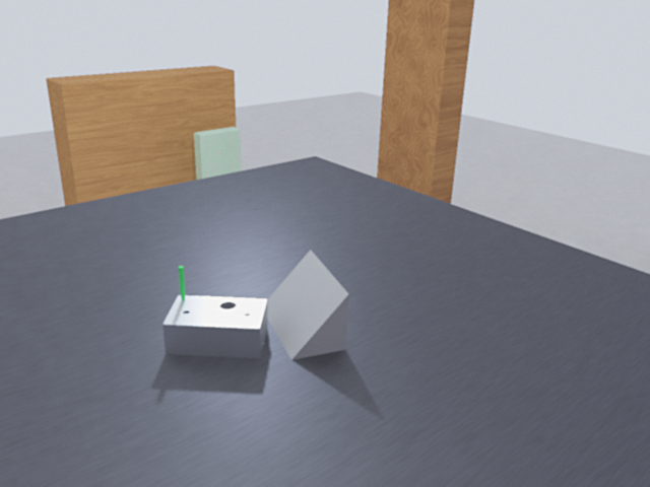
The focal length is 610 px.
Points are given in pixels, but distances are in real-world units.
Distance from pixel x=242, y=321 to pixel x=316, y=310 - 7.1 cm
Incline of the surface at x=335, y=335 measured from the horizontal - 90°
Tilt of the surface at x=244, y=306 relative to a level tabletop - 0°
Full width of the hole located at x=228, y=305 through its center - 1.7 cm
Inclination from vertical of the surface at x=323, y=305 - 42°
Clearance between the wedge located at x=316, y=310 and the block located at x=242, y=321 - 0.5 cm
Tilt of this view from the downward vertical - 66°
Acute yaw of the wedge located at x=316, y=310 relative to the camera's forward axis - 22°
